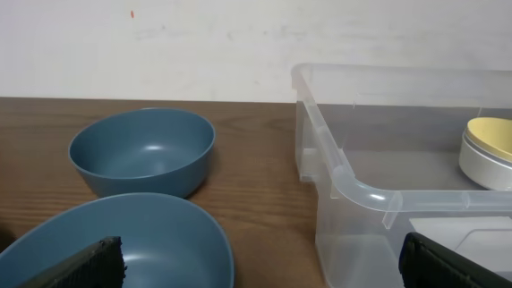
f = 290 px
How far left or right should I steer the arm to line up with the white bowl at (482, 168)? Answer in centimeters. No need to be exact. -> 28 centimeters right
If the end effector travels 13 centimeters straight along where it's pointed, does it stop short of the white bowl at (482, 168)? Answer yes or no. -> yes
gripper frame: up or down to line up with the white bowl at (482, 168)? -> down
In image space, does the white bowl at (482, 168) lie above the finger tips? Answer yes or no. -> yes
